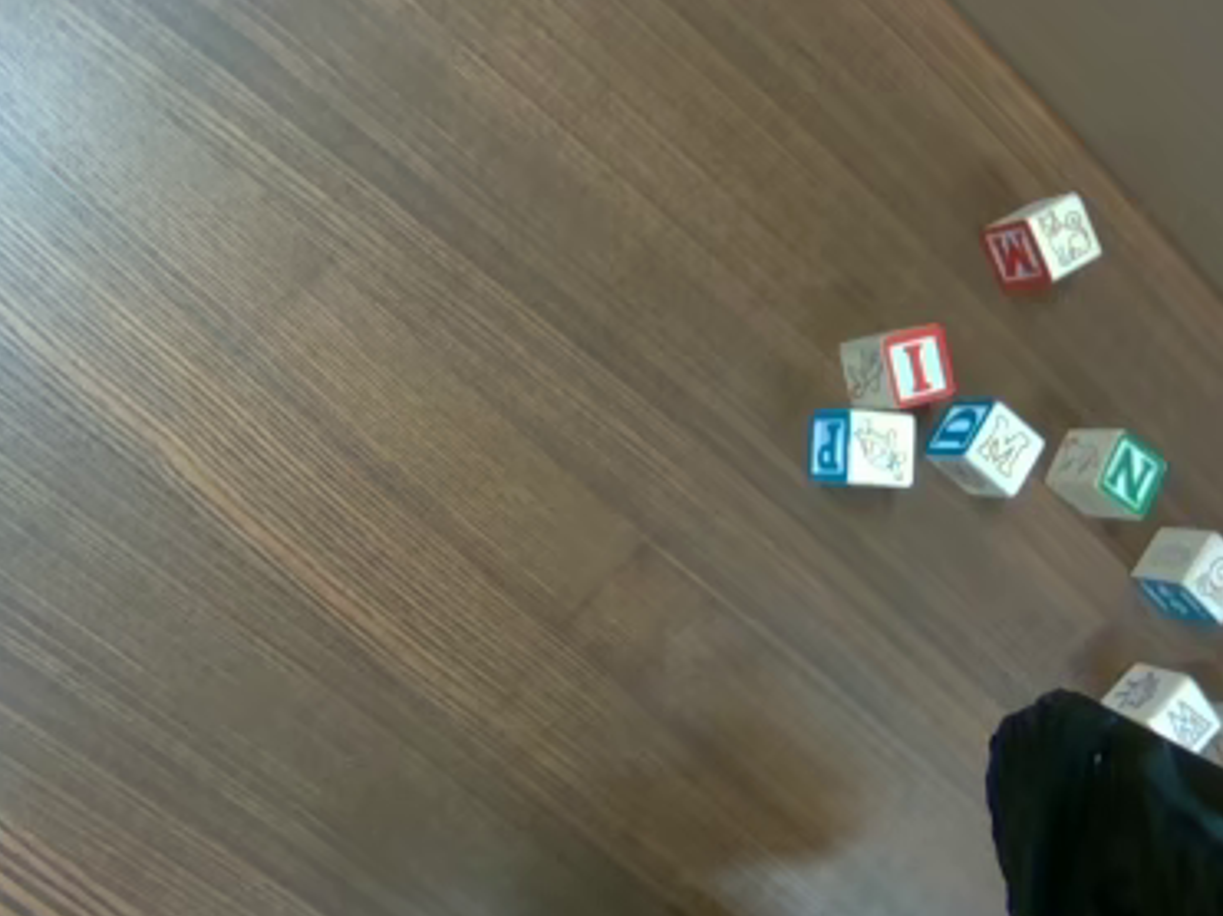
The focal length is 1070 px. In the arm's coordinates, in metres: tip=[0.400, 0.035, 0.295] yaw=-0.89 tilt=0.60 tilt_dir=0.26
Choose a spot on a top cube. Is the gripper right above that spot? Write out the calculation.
Top cube: at (1043, 238)
Where the gripper would land: (274, 531)
Offset right in the picture ≈ 0.318 m
Offset up in the picture ≈ 0.126 m
Picture right, in the arm's axes = (cos(yaw), sin(yaw)) = (cos(-0.89), sin(-0.89)) = (0.629, -0.777)
Picture up, in the arm's axes = (-sin(yaw), cos(yaw)) = (0.777, 0.629)
Move = offset right × picture right + offset up × picture up = 0.318 × (0.629, -0.777) + 0.126 × (0.777, 0.629) = (0.298, -0.168) m
New position = tip + move = (0.400, 0.035) + (0.298, -0.168) = (0.698, -0.133) m
Length of the move = √(0.298² + (-0.168)²) = 0.342 m
Lined up (within 0.02 m)? 0.342 ≥ 0.02, so no
